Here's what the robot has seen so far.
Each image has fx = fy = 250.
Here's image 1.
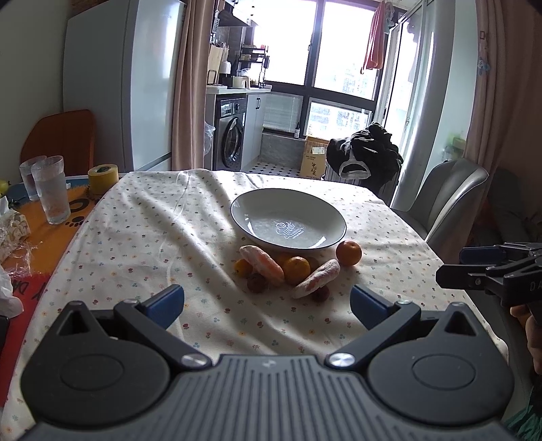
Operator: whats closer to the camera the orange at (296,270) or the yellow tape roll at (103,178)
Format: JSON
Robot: {"value": "orange"}
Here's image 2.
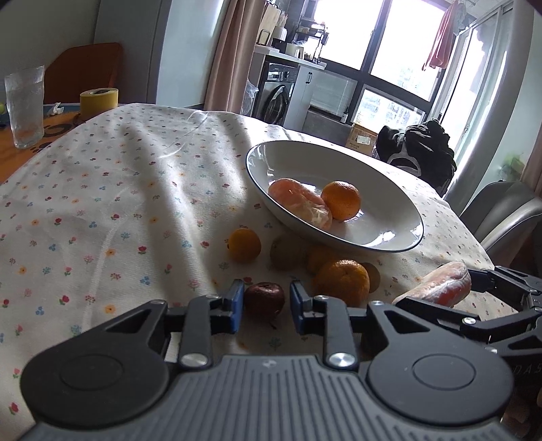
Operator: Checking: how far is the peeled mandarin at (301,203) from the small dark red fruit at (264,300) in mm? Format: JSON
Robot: {"value_mm": 116}
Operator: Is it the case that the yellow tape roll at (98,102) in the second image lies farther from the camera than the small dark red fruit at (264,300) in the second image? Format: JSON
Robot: {"value": true}
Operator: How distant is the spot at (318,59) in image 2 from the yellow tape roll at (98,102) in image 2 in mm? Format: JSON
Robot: {"value_mm": 2707}
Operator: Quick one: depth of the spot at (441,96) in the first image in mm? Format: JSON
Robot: {"value_mm": 1007}
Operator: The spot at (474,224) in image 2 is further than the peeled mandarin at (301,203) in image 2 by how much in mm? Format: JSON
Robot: {"value_mm": 694}
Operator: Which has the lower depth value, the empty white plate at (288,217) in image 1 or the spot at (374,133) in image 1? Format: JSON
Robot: {"value": "empty white plate at (288,217) in image 1"}
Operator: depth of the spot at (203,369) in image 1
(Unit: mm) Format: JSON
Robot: {"value_mm": 56}
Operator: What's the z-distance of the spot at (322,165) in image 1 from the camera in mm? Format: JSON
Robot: {"value_mm": 2571}
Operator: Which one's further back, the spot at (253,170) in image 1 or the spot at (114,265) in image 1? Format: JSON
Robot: {"value": "spot at (253,170) in image 1"}
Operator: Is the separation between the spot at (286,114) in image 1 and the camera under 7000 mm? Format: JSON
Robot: {"value": true}
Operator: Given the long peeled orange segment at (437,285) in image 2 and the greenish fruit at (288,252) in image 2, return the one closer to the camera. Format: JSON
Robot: {"value": "long peeled orange segment"}
